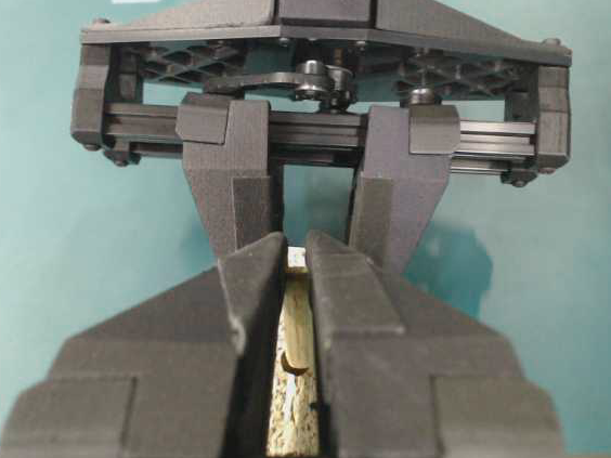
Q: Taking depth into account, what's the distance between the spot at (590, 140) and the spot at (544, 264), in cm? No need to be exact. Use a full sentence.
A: From the spot at (590, 140) to the spot at (544, 264) it is 7 cm.
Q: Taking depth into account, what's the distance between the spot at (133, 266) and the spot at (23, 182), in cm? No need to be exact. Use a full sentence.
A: From the spot at (133, 266) to the spot at (23, 182) it is 7 cm.
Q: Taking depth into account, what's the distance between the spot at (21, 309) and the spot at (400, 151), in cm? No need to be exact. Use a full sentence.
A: From the spot at (21, 309) to the spot at (400, 151) it is 15 cm.
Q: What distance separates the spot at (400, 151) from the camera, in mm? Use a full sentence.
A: The camera sees the spot at (400, 151) at a depth of 195 mm.
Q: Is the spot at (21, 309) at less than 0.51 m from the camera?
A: Yes.
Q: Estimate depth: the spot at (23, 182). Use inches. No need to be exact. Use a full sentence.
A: The spot at (23, 182) lies at roughly 11 in from the camera.
